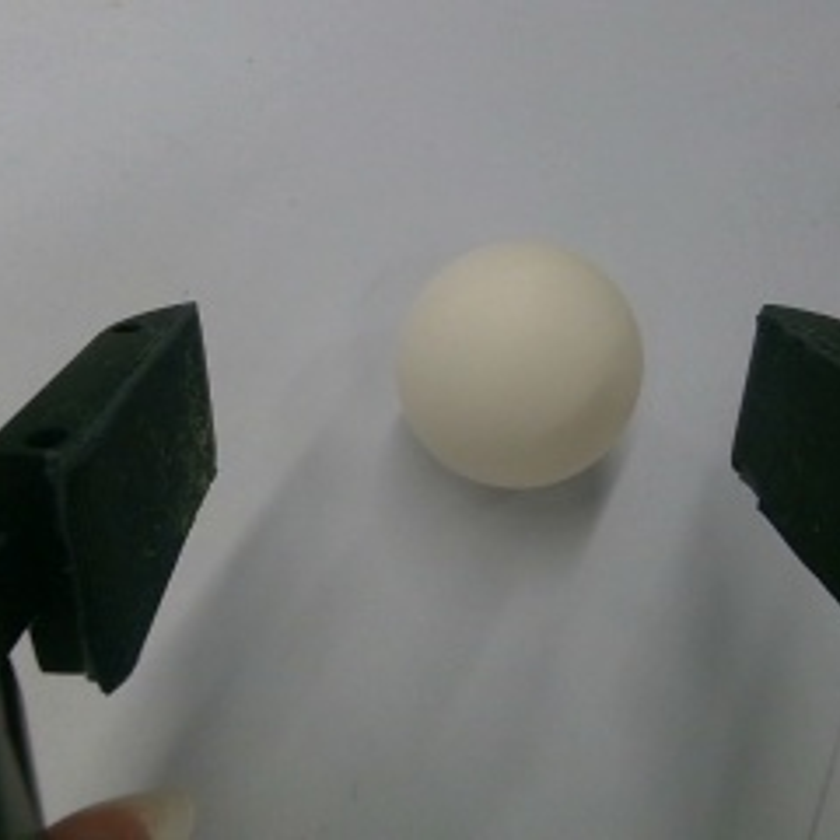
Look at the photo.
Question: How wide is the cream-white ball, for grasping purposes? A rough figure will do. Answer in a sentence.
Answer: My estimate is 4 cm.

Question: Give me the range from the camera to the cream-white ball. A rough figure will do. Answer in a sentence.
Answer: The depth is 11 cm.

